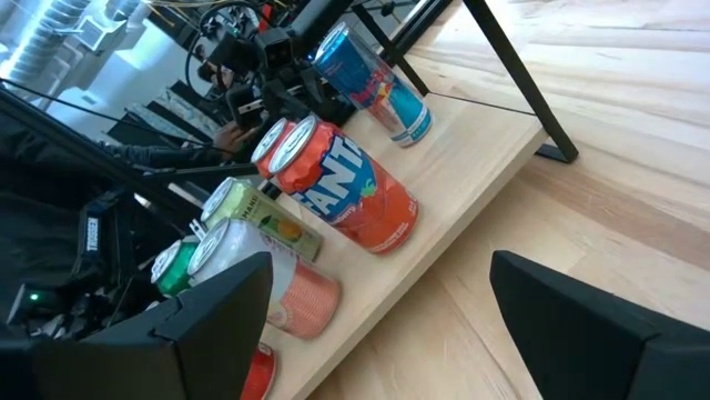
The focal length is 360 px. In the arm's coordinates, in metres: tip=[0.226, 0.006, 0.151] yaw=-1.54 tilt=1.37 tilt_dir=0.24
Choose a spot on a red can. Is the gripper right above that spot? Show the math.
Red can: at (326, 172)
Where the gripper would land: below the image
Error right in the image ≈ -0.063 m
Error up in the image ≈ 0.144 m
Image right, in the arm's axes = (cos(yaw), sin(yaw)) = (cos(-1.54), sin(-1.54)) = (0.031, -1.000)
Image up, in the arm's axes = (-sin(yaw), cos(yaw)) = (1.000, 0.031)
Move = error right × image right + error up × image up = -0.063 × (0.031, -1.000) + 0.144 × (1.000, 0.031) = (0.142, 0.067) m
Target = tip + move = (0.226, 0.006) + (0.142, 0.067) = (0.368, 0.073) m
Length of the move = √(0.142² + 0.067²) = 0.157 m
Lined up (within 0.02 m)? 0.157 ≥ 0.02, so no
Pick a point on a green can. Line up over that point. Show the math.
Green can: at (237, 201)
Where the gripper would land: below the image
Error right in the image ≈ -0.187 m
Error up in the image ≈ 0.213 m
Image right, in the arm's axes = (cos(yaw), sin(yaw)) = (cos(-1.54), sin(-1.54)) = (0.031, -1.000)
Image up, in the arm's axes = (-sin(yaw), cos(yaw)) = (1.000, 0.031)
Move = error right × image right + error up × image up = -0.187 × (0.031, -1.000) + 0.213 × (1.000, 0.031) = (0.207, 0.194) m
Target = tip + move = (0.226, 0.006) + (0.207, 0.194) = (0.433, 0.200) m
Length of the move = √(0.207² + 0.194²) = 0.284 m
Lined up before moving (within 0.02 m)? 0.284 ≥ 0.02, so no
